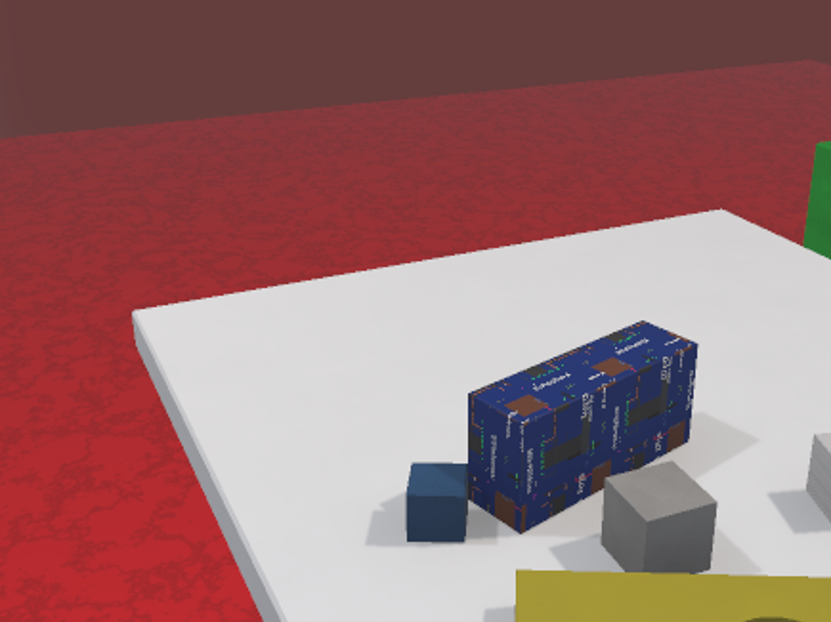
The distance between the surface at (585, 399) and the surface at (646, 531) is 7.9 centimetres.
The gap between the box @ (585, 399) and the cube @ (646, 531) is 3.1 centimetres.
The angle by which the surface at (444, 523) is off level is 90 degrees.
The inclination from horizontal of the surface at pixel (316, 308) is 0 degrees.
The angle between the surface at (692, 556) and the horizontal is 90 degrees.
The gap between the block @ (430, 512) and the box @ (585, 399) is 0.5 centimetres.
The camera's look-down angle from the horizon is 24 degrees.
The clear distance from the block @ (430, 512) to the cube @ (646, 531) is 6.7 centimetres.
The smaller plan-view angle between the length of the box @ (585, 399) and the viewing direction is 52 degrees.
